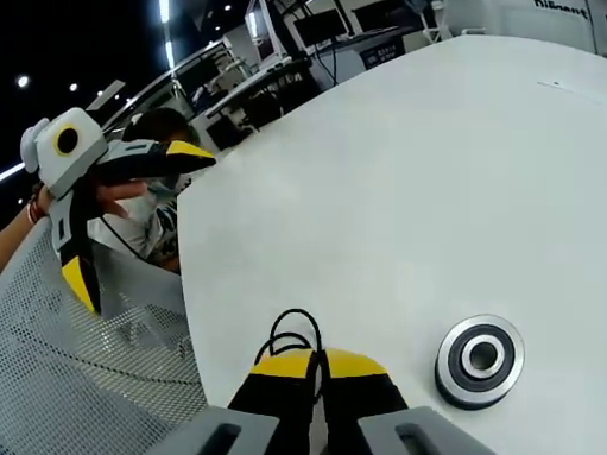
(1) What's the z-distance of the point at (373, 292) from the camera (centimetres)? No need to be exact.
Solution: Maybe 15 centimetres.
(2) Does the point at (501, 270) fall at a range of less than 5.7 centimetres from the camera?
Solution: no
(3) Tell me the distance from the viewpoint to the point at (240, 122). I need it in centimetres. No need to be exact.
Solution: About 360 centimetres from the camera.
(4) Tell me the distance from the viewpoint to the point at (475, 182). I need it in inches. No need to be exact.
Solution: It's roughly 6 inches from the lens.
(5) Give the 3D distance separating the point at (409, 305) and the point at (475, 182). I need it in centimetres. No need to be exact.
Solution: The distance is about 12 centimetres.
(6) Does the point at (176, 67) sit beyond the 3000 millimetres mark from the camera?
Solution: yes
